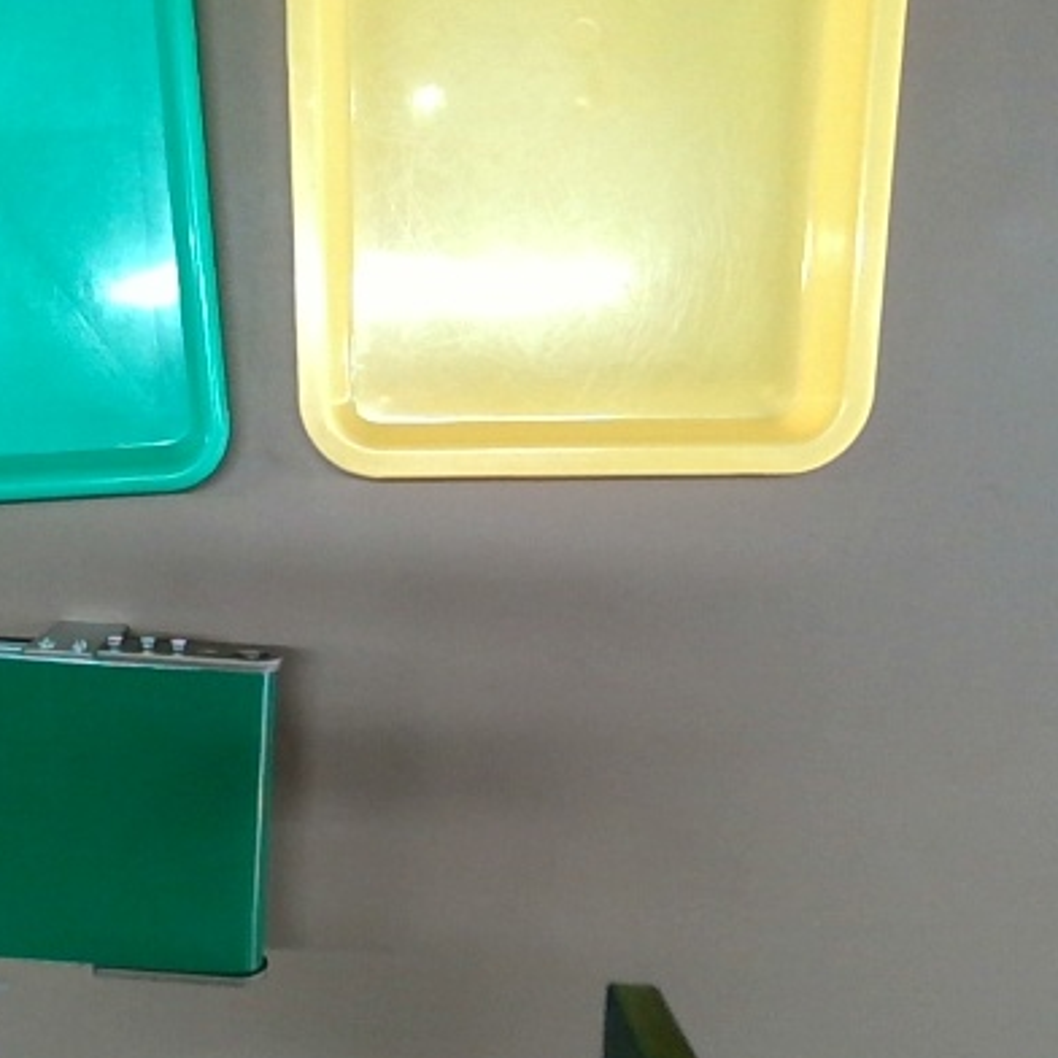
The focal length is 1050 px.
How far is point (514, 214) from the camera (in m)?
0.488
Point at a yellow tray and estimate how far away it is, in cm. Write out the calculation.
Pixel: (595, 198)
Edges: (295, 226), (883, 226)
Size in the image = 883 - 295 = 588 px
Real size ≈ 26.5 cm
Depth = focal length × real size / size in the image = 1050 × 26.5 / 588 = 47.3 cm
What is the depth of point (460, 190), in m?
0.486
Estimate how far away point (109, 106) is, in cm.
48.2
